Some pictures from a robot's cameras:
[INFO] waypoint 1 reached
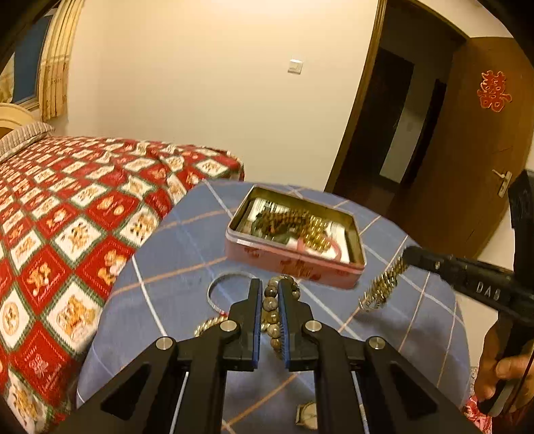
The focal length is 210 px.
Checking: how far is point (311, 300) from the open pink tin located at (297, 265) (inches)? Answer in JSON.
{"result_in": 2.0}
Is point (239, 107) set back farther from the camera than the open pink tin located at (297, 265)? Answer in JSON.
{"result": true}
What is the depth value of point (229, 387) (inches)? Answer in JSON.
{"result_in": 5.5}
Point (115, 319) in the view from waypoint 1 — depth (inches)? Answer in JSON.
{"result_in": 6.1}
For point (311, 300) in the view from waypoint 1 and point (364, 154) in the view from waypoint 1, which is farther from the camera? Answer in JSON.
{"result": "point (364, 154) in the view from waypoint 1"}
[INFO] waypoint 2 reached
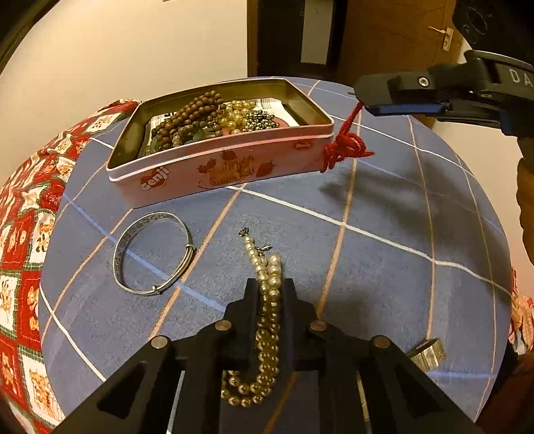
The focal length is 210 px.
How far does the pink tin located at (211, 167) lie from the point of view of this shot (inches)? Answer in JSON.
{"result_in": 6.2}
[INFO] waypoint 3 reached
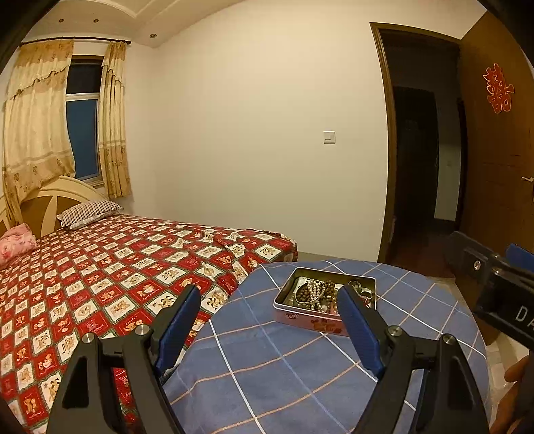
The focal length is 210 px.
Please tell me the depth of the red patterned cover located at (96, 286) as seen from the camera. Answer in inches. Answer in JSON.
{"result_in": 18.5}
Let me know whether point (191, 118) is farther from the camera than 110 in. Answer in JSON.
{"result": false}
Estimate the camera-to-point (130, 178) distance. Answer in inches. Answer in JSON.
{"result_in": 77.9}
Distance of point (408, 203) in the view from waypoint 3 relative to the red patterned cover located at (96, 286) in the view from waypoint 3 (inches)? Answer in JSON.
{"result_in": 133.7}
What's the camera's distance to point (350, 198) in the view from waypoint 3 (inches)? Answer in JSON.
{"result_in": 57.9}
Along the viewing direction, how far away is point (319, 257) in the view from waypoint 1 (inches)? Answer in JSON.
{"result_in": 10.1}
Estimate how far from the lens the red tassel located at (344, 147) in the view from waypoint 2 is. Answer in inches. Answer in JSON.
{"result_in": 4.5}
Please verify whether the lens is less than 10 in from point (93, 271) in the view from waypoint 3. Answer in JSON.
{"result": false}
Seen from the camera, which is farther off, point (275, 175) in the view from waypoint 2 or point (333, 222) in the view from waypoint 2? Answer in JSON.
{"result": "point (275, 175) in the view from waypoint 2"}
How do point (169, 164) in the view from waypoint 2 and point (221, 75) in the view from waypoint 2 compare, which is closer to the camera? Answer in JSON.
{"result": "point (169, 164) in the view from waypoint 2"}
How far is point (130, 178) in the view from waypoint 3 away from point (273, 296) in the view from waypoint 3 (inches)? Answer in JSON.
{"result_in": 89.3}
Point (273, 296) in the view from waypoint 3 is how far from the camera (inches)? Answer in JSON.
{"result_in": 17.7}
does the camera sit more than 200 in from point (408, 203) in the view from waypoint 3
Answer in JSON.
{"result": false}
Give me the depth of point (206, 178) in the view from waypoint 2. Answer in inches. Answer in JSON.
{"result_in": 6.5}
